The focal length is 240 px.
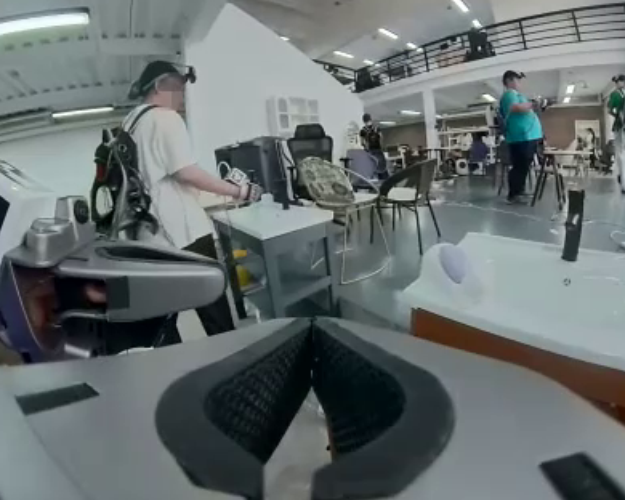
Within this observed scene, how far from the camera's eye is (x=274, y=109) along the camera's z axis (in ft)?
11.64

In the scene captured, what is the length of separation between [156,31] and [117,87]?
2.05 metres

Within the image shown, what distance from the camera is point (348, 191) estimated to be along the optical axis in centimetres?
127.4

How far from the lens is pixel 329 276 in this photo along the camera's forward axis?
1287 mm

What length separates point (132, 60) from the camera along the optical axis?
2.45m

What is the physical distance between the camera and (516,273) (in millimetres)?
485

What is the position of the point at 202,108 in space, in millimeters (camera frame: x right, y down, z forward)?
(-1393, -1716, 2536)

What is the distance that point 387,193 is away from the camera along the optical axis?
170.1 cm

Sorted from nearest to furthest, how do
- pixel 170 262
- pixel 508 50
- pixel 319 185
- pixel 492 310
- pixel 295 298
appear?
pixel 170 262, pixel 492 310, pixel 295 298, pixel 319 185, pixel 508 50

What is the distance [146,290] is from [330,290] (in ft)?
4.01

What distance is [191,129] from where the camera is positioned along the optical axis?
2.45 meters

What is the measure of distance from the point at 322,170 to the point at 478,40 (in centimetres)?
616.7

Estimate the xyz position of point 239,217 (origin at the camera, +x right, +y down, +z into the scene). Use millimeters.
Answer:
(-415, -179, 1340)

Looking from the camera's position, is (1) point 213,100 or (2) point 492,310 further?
(1) point 213,100

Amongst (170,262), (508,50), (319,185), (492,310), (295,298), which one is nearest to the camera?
(170,262)

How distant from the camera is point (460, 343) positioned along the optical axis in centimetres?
42.2

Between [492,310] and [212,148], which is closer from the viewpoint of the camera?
[492,310]

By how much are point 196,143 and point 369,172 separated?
208.7 cm

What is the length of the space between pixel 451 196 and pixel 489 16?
16.950 ft

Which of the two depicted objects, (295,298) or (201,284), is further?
(295,298)

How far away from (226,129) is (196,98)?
24.16 inches

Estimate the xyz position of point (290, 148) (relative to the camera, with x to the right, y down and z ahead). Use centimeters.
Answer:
(-24.1, -110.4, 248.4)

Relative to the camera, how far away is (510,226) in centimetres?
191.7
